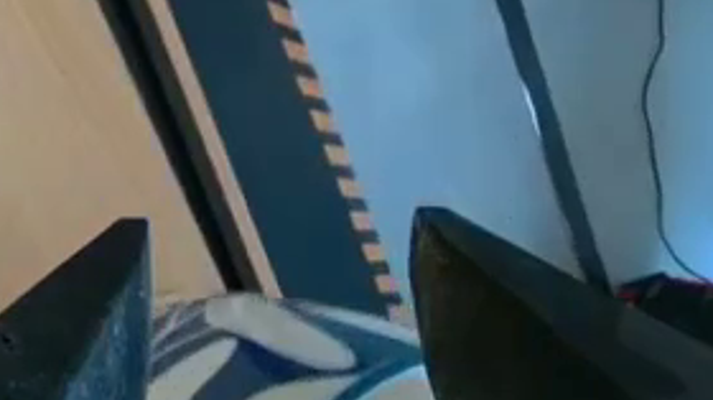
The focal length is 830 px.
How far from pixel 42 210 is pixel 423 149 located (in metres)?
1.360

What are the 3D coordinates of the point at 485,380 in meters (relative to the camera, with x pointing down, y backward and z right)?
(0.017, -0.085, 0.012)

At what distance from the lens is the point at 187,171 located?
0.221m

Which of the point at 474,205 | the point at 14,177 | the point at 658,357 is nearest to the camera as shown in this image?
the point at 658,357

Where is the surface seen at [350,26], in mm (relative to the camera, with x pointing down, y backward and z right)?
(-290, -1394, -14)

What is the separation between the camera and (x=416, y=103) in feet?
4.961

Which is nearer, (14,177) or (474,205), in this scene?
(14,177)

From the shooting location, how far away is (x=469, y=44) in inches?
62.97

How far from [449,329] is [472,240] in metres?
0.012

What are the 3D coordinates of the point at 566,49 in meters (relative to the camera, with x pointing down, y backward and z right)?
(-0.313, -1.800, 0.419)

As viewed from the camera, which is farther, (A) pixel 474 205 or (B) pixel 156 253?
(A) pixel 474 205

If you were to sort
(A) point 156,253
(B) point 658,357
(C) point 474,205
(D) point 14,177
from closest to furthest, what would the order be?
1. (B) point 658,357
2. (D) point 14,177
3. (A) point 156,253
4. (C) point 474,205

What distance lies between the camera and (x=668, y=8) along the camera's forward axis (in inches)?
80.62

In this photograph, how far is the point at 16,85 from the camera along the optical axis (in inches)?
7.22

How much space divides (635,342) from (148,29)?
0.166m

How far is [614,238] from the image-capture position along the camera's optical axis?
6.397ft

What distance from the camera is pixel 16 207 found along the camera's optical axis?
18.5cm

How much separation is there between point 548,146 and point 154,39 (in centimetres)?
161.2

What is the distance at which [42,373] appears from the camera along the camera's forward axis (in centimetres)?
6.5

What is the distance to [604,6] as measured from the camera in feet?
6.176

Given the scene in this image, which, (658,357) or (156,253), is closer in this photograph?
(658,357)

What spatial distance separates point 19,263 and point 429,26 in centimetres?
139.1

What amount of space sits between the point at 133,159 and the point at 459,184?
141.8cm
